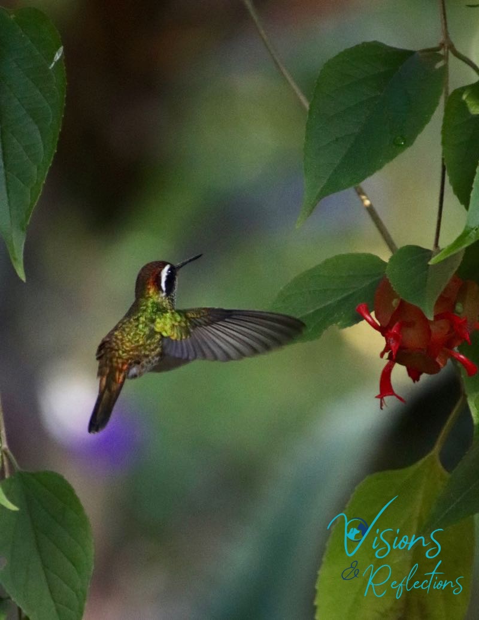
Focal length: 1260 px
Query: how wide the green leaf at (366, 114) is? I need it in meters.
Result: 0.041 m.
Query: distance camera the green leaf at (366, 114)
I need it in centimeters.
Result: 45.7 cm.
